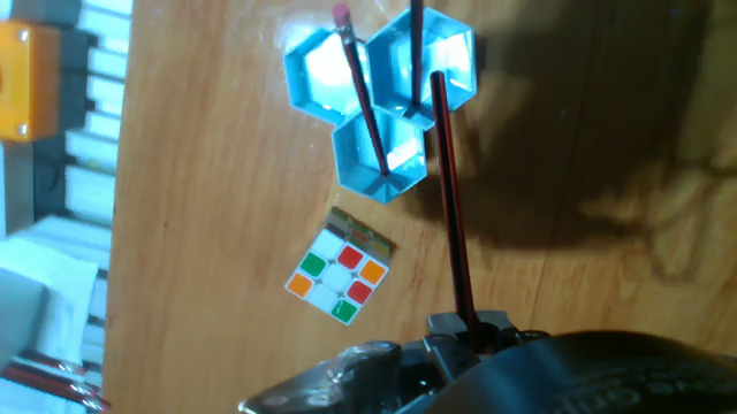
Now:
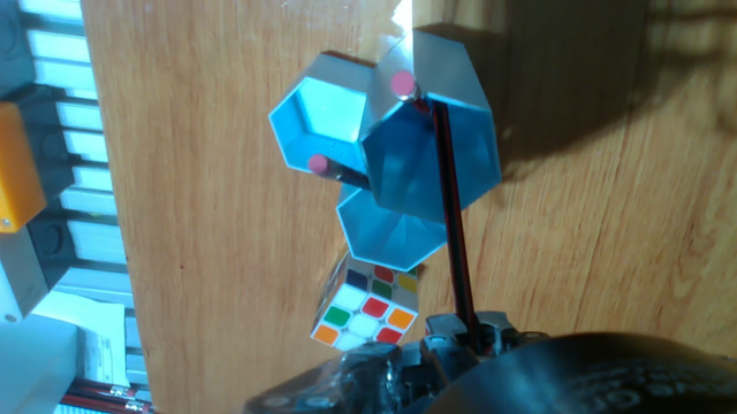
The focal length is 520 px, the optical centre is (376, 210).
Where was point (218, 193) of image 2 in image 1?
[216, 151]
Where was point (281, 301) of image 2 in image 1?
[255, 272]
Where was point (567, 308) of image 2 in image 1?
[523, 302]
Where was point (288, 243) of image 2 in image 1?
[272, 209]
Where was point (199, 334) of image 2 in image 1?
[167, 303]
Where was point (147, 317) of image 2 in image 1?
[119, 280]
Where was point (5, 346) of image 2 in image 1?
out of view
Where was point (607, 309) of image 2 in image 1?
[560, 306]
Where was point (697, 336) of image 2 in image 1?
hidden
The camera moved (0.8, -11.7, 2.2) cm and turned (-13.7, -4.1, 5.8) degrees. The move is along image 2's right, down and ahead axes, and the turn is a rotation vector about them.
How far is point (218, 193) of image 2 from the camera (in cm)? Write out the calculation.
Match in image 1: (216, 151)
Lens distortion: small
With the camera's turn undone = (216, 151) rotated by (13.7, 4.1, -5.8) degrees = (237, 37)
Disparity in y = 37 - 193 = -156 px
Pixels from centre = 37 - 210 = -173 px
Depth = (focal length · move down - pixels from centre · move ahead) / disparity = (520 · (-11.7) - (-173) · 2.2) / (-156) = (-6084 - (-380.6)) / (-156) = -5703.4 / (-156) = 36.6 cm
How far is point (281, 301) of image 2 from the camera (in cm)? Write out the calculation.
Match in image 1: (255, 272)
Lens distortion: small
With the camera's turn undone = (255, 272) rotated by (13.7, 4.1, -5.8) degrees = (294, 157)
Disparity in y = 157 - 301 = -144 px
Pixels from centre = 157 - 210 = -53 px
Depth = (focal length · move down - pixels from centre · move ahead) / disparity = (520 · (-11.7) - (-53) · 2.2) / (-144) = (-6084 - (-116.6)) / (-144) = -5967.4 / (-144) = 41.4 cm
